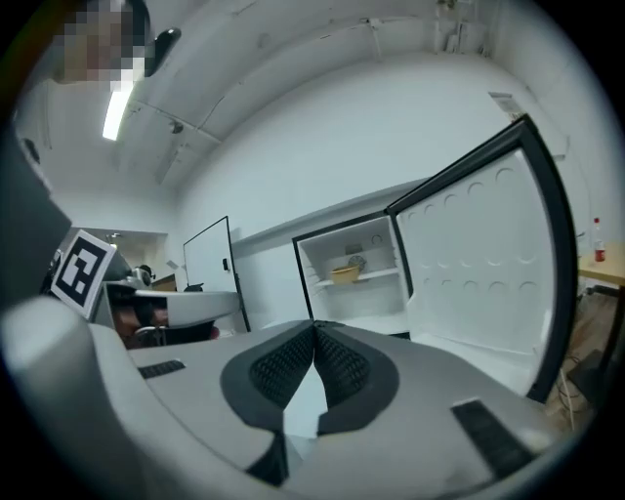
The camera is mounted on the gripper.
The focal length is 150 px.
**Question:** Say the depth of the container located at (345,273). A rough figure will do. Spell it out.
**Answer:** twenty-one inches

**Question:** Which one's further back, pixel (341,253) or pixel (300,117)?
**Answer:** pixel (300,117)

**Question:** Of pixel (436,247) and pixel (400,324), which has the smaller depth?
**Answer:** pixel (436,247)

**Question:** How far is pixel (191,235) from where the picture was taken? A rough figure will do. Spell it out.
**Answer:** seventy-seven inches

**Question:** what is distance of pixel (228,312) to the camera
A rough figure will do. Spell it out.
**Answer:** five inches

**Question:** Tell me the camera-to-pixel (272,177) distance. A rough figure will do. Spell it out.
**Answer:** fifty inches

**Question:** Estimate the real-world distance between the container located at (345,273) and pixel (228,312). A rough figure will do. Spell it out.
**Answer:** eighteen inches

